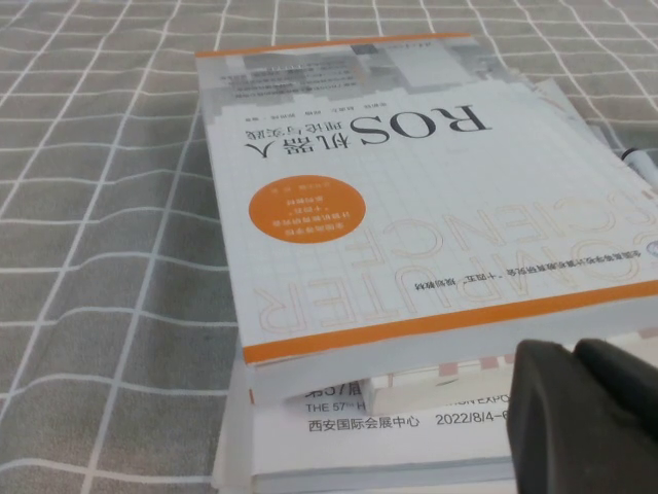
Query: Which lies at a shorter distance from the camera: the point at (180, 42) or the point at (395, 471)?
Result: point at (395, 471)
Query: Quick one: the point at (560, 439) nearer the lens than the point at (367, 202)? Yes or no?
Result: Yes.
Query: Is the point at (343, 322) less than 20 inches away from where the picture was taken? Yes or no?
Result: Yes.
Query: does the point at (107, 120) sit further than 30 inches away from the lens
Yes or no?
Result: No.
